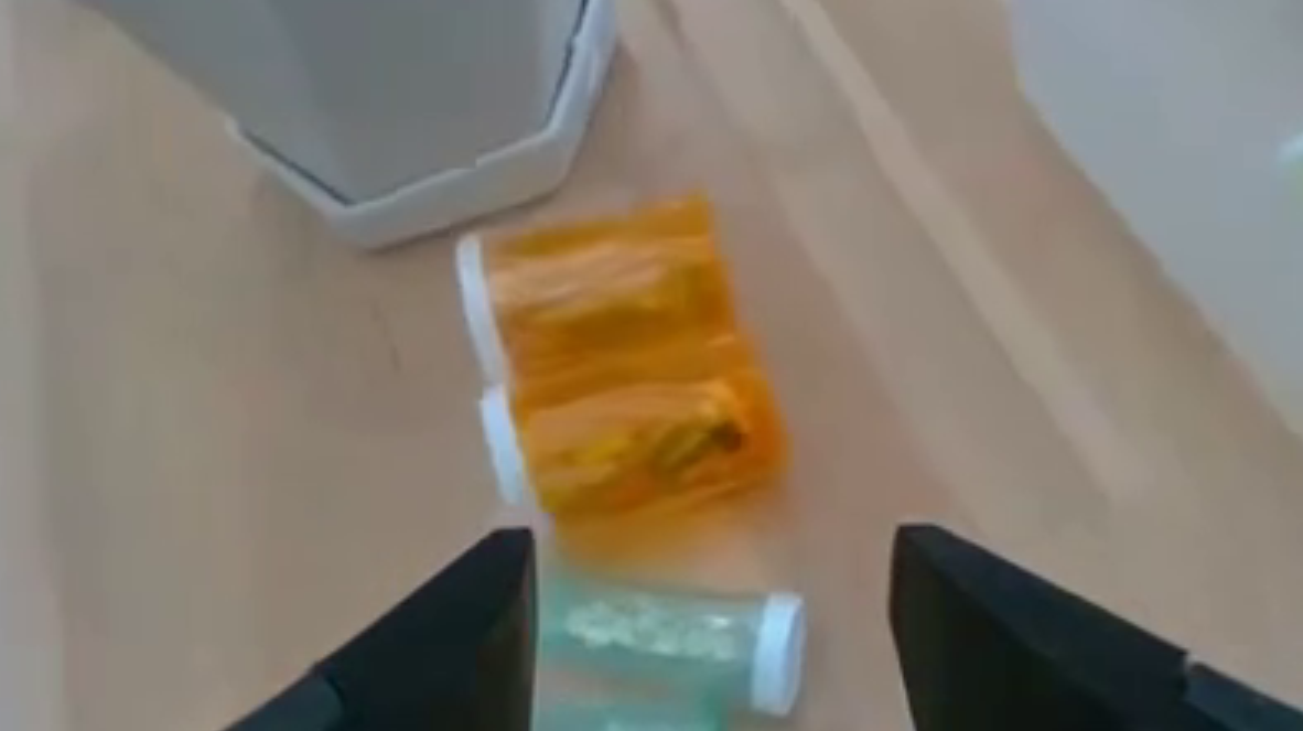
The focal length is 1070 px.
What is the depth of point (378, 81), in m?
0.282
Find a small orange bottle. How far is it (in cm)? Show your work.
Pixel: (593, 289)
Endpoints: (464, 313), (724, 261)
Size in pixels = √((724 - 464)² + (313 - 261)²) = 265 px
Actual size ≈ 6.7 cm
Depth = focal length · actual size / size in pixels = 1070 · 6.7 / 265 = 27.1 cm
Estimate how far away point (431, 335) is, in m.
0.319
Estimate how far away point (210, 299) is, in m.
0.346
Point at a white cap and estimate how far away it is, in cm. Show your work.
Pixel: (778, 640)
Endpoints: (772, 712), (785, 593)
Size in pixels = √((785 - 772)² + (712 - 593)²) = 120 px
Actual size ≈ 2.6 cm
Depth = focal length · actual size / size in pixels = 1070 · 2.6 / 120 = 23.2 cm
